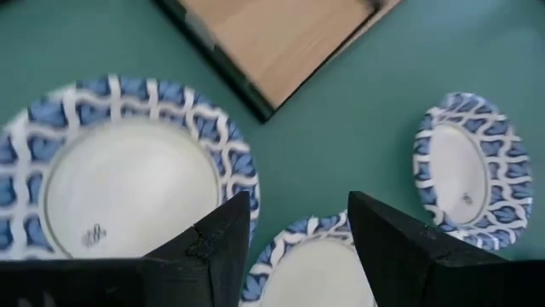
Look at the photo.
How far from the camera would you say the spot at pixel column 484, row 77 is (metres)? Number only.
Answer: 0.441
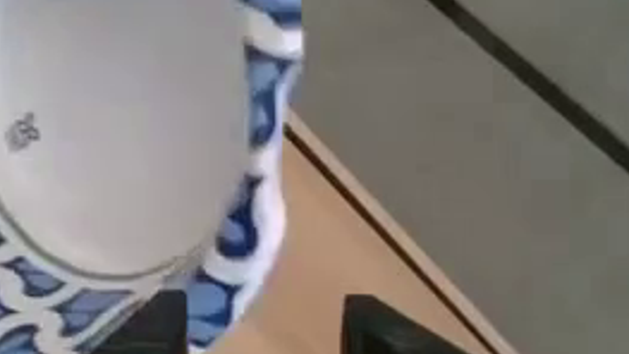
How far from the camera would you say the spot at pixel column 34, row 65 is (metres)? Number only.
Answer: 0.277
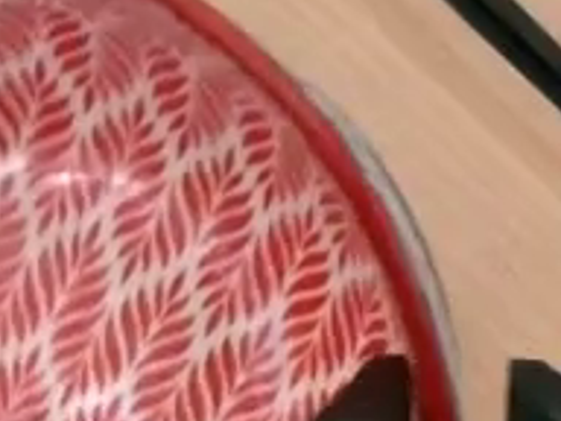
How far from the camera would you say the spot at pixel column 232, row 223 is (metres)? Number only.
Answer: 0.120
